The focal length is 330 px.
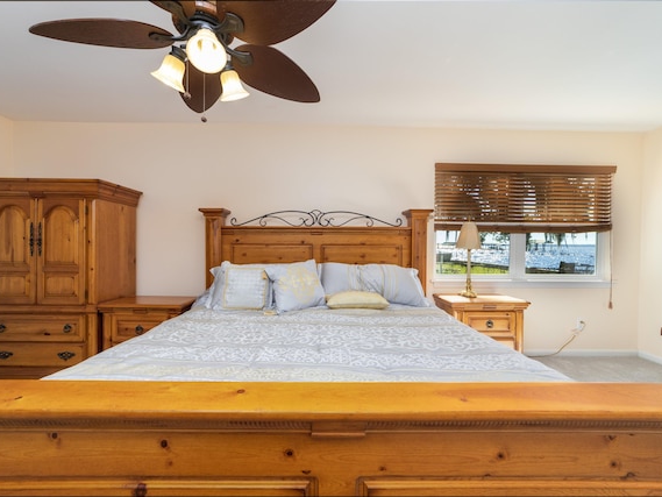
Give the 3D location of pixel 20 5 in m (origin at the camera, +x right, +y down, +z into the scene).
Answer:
(-1.40, -1.10, 1.46)

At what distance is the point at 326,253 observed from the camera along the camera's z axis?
312 cm

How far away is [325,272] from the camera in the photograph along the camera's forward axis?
9.31 feet

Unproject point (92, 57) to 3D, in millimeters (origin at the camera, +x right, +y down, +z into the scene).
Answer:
(-1501, -1200, 2057)

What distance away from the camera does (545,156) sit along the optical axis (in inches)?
134

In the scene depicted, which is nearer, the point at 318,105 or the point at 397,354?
the point at 397,354

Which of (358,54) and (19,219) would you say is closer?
(358,54)

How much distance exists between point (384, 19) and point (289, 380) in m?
1.82

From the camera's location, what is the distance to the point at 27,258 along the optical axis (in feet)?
8.30

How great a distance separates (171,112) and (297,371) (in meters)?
2.70

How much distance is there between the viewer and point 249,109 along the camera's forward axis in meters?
2.88

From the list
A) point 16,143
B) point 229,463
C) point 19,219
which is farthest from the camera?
point 16,143

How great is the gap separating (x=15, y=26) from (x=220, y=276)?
74.7 inches

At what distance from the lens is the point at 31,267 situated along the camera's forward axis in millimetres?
2528

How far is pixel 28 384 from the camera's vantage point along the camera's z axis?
76cm

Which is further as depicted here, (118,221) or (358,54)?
(118,221)

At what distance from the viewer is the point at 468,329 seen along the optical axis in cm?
202

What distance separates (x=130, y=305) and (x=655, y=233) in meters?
3.05

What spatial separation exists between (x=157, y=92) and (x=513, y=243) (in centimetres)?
352

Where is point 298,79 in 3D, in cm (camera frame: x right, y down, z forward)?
(-16, -81, 160)

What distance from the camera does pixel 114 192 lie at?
2798 millimetres

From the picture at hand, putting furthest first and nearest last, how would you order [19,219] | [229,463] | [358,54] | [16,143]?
[16,143]
[19,219]
[358,54]
[229,463]

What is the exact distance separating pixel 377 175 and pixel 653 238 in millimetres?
2468
